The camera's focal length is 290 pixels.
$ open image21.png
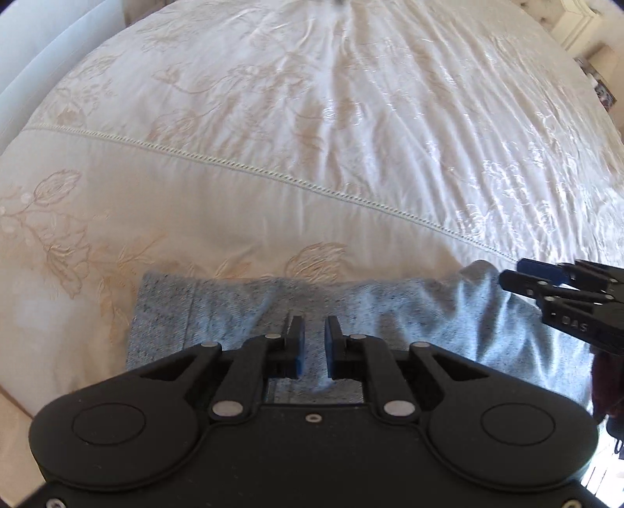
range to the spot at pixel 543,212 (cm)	32.7
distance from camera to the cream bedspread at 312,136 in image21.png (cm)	27.1
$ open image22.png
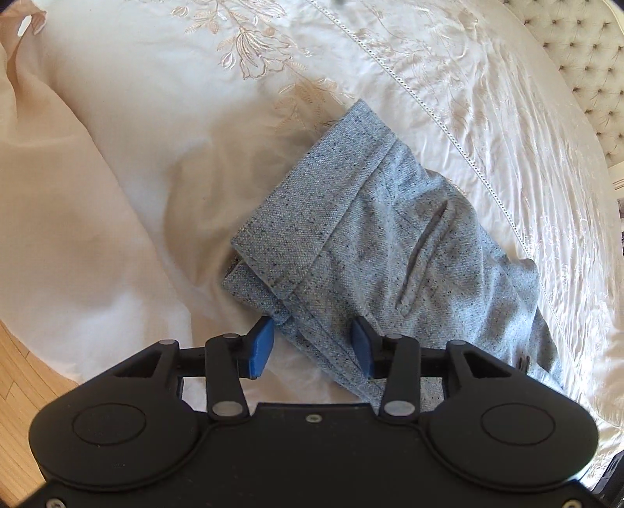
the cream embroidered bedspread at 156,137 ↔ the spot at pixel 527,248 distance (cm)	42.6
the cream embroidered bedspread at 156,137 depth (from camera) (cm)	14.6
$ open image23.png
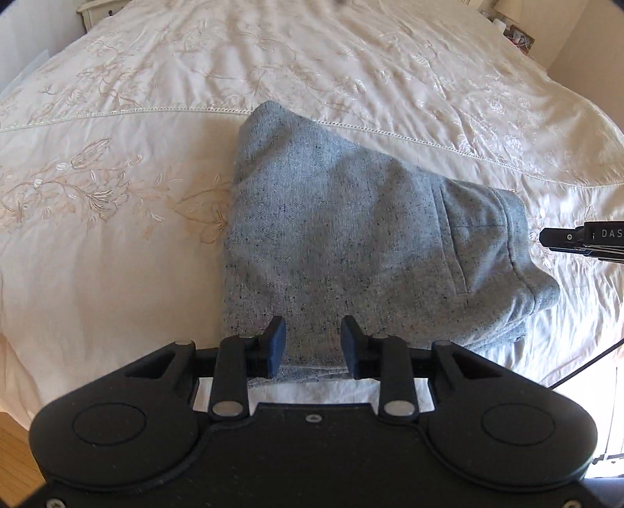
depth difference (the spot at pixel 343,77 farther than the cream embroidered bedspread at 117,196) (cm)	14.7
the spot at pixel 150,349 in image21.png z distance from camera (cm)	16.3
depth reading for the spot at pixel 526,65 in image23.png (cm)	71.9
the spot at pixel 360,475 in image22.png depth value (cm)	4.2
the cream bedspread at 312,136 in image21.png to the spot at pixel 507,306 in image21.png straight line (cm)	25.1
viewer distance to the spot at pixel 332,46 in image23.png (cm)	43.2
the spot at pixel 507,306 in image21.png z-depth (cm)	23.0
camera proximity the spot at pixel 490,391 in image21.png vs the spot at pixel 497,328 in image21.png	spot at pixel 490,391 in image21.png
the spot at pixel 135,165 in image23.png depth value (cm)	25.6
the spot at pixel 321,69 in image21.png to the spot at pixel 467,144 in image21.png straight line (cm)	21.0
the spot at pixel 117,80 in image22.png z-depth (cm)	13.2
